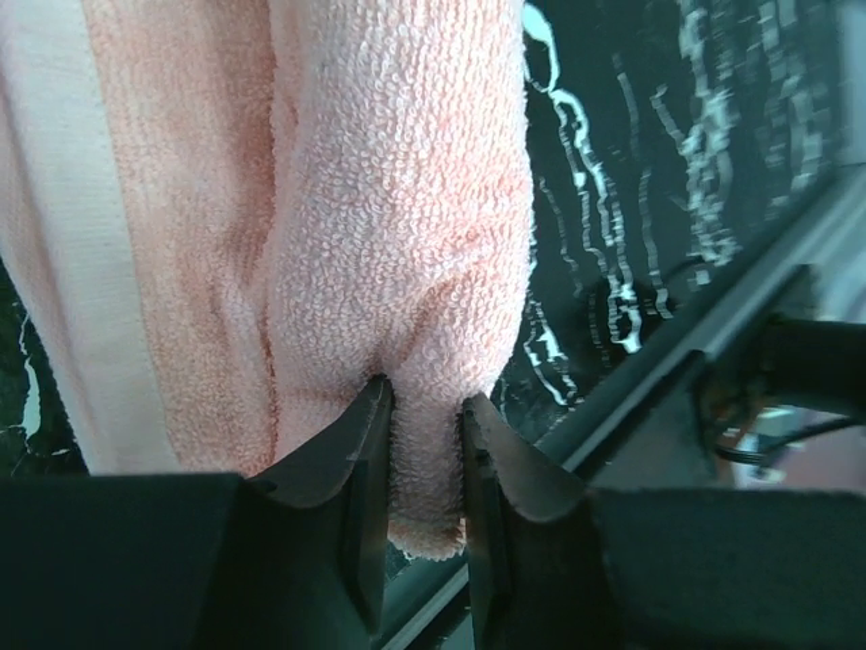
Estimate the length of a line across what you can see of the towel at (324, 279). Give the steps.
Physical size ≈ 12.0 cm
Edges: (12, 279), (527, 279)
Size in the image = 527 - 12 = 515 px
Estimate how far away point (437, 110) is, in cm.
10.6
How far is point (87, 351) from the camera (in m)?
0.13
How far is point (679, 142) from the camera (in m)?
0.30
